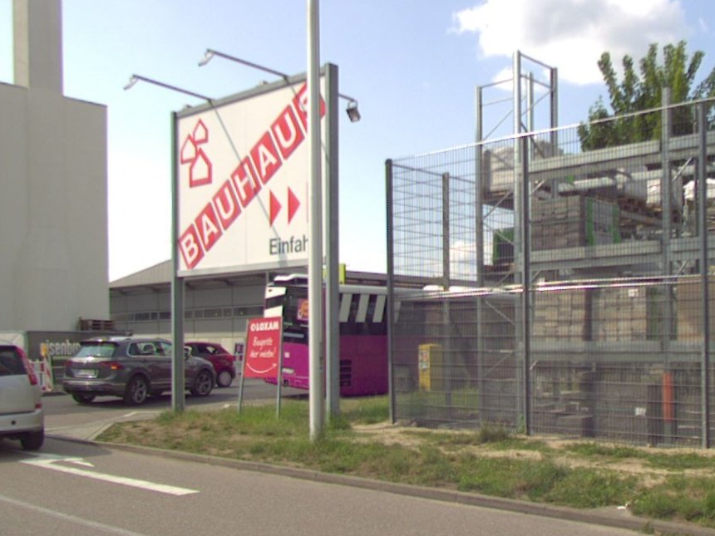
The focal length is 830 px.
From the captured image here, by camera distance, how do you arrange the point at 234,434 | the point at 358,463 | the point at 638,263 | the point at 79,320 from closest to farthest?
the point at 358,463 < the point at 638,263 < the point at 234,434 < the point at 79,320

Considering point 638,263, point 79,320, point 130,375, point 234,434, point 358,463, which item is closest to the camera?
point 358,463

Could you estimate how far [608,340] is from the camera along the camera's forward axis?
1072 centimetres

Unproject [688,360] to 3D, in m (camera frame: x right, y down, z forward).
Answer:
(4.11, 1.10, 9.89)

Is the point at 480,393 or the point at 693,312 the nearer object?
the point at 693,312

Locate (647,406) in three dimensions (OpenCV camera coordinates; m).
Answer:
(3.70, 1.71, 10.19)

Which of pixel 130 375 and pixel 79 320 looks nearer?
pixel 130 375

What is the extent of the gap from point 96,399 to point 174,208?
6.76 m

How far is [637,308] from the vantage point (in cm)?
1042

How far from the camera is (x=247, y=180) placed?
14.2 m

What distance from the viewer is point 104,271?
125 feet

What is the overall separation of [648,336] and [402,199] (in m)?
4.44

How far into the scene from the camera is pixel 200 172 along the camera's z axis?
15095mm

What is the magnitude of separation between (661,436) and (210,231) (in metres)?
8.34

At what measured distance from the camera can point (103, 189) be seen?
38407mm

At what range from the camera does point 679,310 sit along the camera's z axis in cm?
1010

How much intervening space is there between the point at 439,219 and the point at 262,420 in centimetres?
444

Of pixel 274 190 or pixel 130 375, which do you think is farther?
pixel 130 375

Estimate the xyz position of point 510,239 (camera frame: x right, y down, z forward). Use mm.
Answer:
(2541, -454, 13655)

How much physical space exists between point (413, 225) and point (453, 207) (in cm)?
190

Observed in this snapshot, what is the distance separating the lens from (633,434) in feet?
32.3

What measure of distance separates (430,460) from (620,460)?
7.00ft

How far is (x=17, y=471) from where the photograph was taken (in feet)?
34.5
